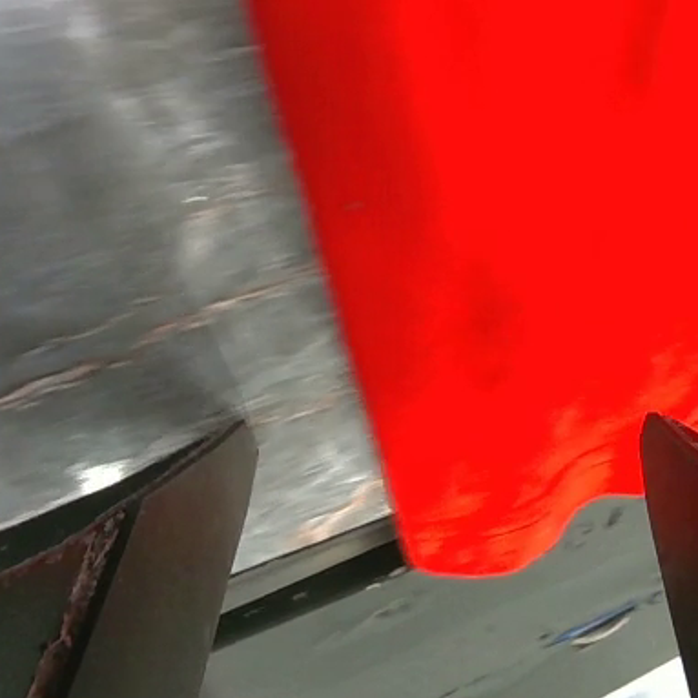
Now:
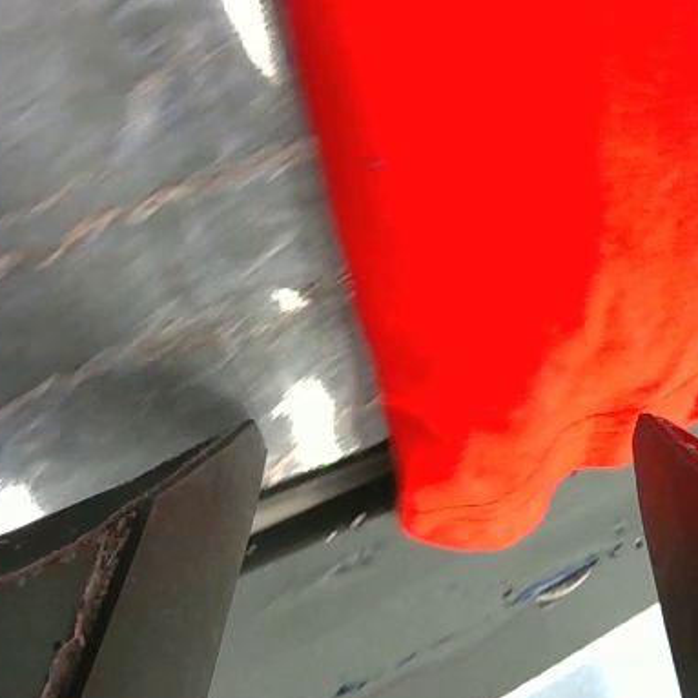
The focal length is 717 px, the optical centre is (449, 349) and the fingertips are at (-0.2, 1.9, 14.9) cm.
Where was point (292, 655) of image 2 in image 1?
[336, 689]
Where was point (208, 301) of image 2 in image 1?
[255, 392]
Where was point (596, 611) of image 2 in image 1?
[635, 653]
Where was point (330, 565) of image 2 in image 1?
[372, 611]
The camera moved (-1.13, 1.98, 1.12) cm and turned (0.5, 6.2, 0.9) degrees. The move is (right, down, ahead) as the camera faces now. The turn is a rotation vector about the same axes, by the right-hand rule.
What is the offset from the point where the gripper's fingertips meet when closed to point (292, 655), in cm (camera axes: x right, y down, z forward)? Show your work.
Match in image 1: (336, 689)
Lens distortion: small
Corrected for the turn = (336, 689) rotated by (-0.5, -6.2, -0.9) degrees = (260, 707)
Shift in y = 707 - 655 = 52 px
Pixels from centre = 707 - 349 = 358 px
Depth = (focal length × move down - pixels from centre × move ahead) / shift = (717 × 1.98 - 358 × 1.12) / 52 = (1419.66 - 400.96) / 52 = 1018.7 / 52 = 19.6 cm
Right of the camera = (x - centre x) × depth / focal length = (292 - 449) × 19.6 / 717 = -4.3 cm
Down from the camera = (y - centre y) × depth / focal length = (655 - 349) × 19.6 / 717 = 8.4 cm
From the fingertips = (right, down, depth) - fingertips = (-4.3, 8.4, 19.6) - (-0.2, 1.9, 14.9) = (-4.1, 6.5, 4.7) cm
Between the fingers? no
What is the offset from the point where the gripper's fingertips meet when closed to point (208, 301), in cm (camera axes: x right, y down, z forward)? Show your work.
Match in image 1: (255, 392)
Lens distortion: small
Corrected for the turn = (255, 392) rotated by (-0.5, -6.2, -0.9) degrees = (170, 404)
Shift in y = 404 - 301 = 103 px
Pixels from centre = 404 - 349 = 55 px
Depth = (focal length × move down - pixels from centre × move ahead) / shift = (717 × 1.98 - 55 × 1.12) / 103 = (1419.66 - 61.6) / 103 = 1358.06 / 103 = 13.2 cm
Right of the camera = (x - centre x) × depth / focal length = (208 - 449) × 13.2 / 717 = -4.4 cm
Down from the camera = (y - centre y) × depth / focal length = (301 - 349) × 13.2 / 717 = -0.9 cm
From the fingertips = (right, down, depth) - fingertips = (-4.4, -0.9, 13.2) - (-0.2, 1.9, 14.9) = (-4.2, -2.8, -1.7) cm
Between the fingers? no
